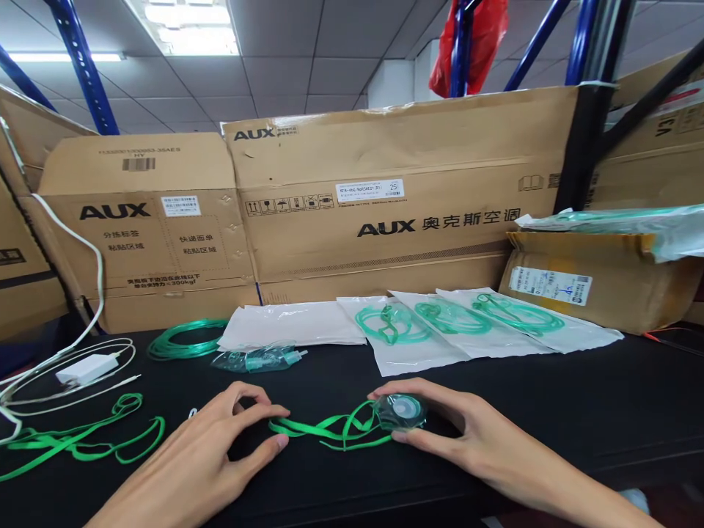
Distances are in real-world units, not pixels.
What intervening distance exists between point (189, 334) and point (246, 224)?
335 millimetres

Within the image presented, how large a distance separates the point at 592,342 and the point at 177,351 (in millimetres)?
683

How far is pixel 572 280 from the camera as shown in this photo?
0.506m

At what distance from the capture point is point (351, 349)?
400mm

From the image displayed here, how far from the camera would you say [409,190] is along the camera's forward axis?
511 mm

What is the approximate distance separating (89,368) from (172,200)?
1.312 ft

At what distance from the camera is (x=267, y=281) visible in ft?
1.637

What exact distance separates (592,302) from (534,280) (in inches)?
3.64

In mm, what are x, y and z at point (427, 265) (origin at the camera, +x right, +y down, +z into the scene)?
(170, 4, 572)

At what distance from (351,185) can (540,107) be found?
16.93 inches

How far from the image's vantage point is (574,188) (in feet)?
1.973

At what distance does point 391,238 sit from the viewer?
525 millimetres

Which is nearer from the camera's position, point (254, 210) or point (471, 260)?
point (254, 210)

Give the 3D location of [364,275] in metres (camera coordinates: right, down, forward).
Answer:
(0.025, 0.035, 0.538)

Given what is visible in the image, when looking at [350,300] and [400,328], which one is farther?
[350,300]

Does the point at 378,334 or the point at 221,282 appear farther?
the point at 221,282

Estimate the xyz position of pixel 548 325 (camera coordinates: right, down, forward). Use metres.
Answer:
(0.353, 0.148, 0.482)

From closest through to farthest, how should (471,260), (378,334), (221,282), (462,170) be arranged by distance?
1. (378,334)
2. (221,282)
3. (462,170)
4. (471,260)

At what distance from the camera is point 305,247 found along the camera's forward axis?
1.607 ft

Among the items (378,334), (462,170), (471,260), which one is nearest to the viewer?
(378,334)

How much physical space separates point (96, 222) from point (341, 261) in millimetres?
499

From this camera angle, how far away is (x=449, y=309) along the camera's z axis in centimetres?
52.0

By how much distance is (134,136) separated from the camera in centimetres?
41.1
